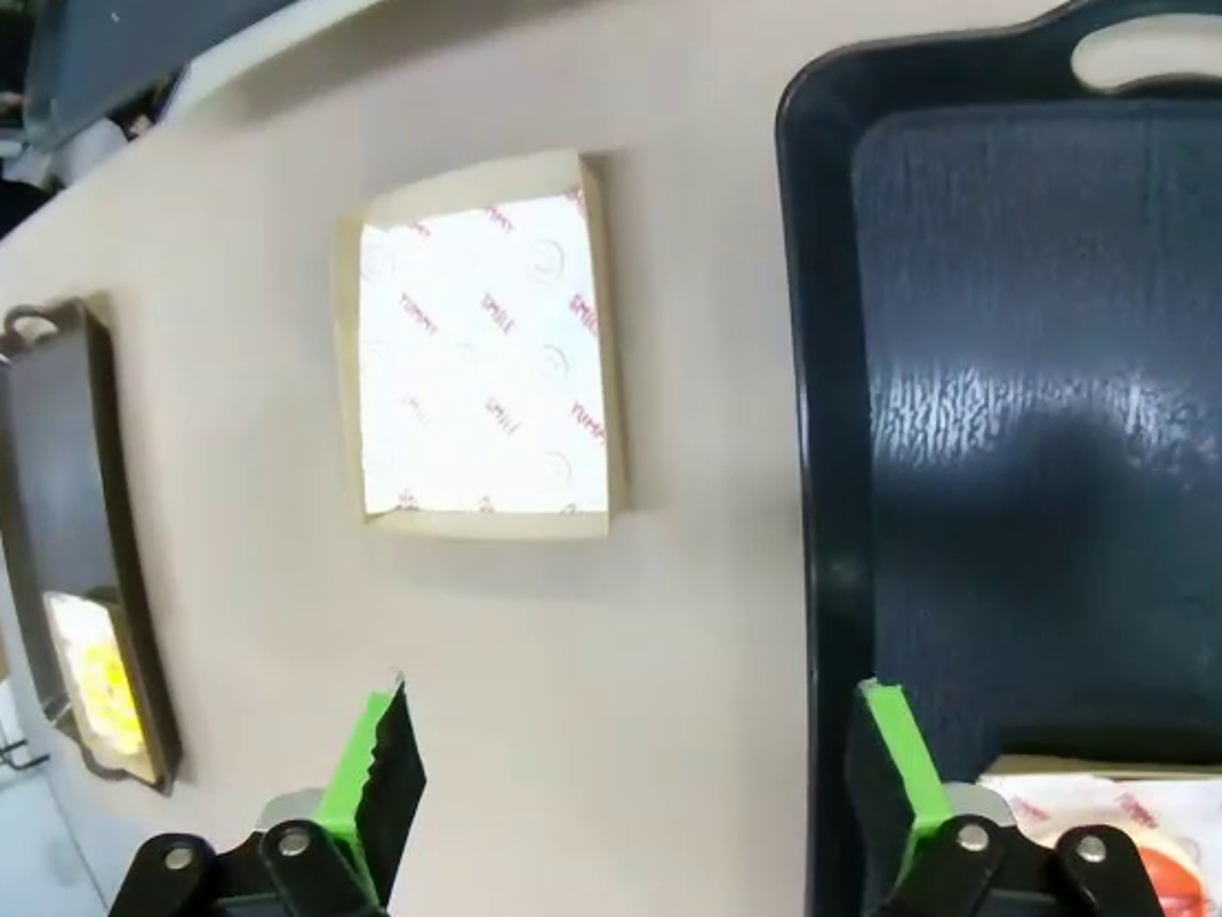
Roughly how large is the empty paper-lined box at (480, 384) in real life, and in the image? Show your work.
Actual span ≈ 15.3 cm
Opposite edges: (461, 170), (494, 540)
Apparent span = √((494 - 461)² + (540 - 170)²) = 371 px
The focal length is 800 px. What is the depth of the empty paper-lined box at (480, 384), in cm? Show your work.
Depth = focal length × actual span / apparent span = 800 × 15.3 / 371 = 33.0 cm
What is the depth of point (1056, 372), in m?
0.229
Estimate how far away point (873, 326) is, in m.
0.255
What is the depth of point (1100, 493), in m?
0.228
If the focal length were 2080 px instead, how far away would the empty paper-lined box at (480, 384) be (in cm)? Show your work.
Depth = focal length × actual span / apparent span = 2080 × 15.3 / 371 = 85.8 cm
